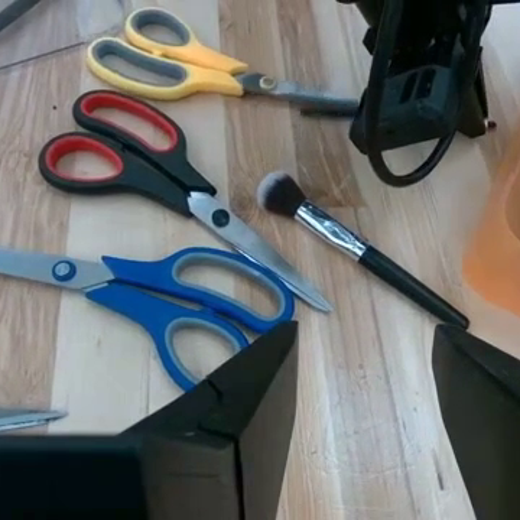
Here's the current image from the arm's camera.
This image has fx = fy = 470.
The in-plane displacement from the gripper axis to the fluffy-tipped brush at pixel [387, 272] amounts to 24 mm right and 43 mm down.
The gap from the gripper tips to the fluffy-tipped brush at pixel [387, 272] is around 160 mm.
